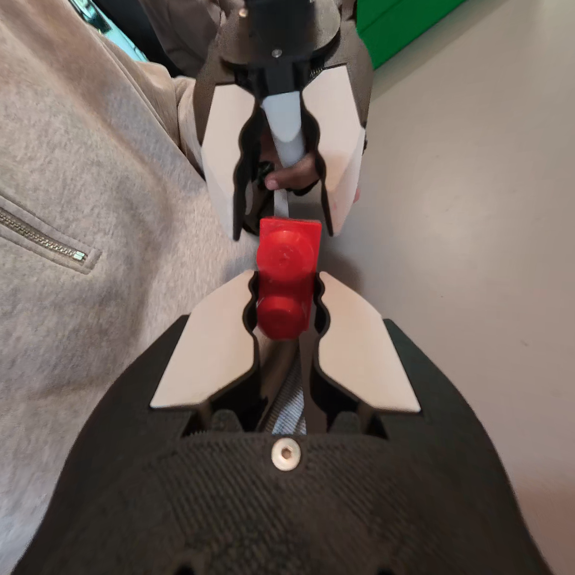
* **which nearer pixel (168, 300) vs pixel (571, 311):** Pixel (571, 311).
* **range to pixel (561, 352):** 0.12 m.
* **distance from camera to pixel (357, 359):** 0.08 m.
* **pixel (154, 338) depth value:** 0.20 m.
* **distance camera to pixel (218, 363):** 0.08 m.
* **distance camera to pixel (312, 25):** 0.14 m.
